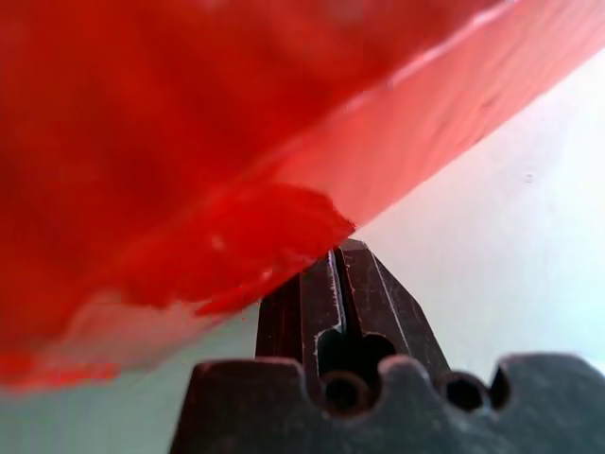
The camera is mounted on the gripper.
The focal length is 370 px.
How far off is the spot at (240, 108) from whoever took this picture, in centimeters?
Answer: Maybe 6.9cm.
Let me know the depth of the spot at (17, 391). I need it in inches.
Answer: I'd say 4.2in.
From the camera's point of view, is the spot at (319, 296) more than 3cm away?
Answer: yes
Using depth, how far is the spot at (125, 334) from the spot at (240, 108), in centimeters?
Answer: Around 5.6cm, point to point.
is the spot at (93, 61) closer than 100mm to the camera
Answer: yes
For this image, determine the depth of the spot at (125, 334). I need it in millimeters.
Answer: The spot at (125, 334) sits about 84mm away.
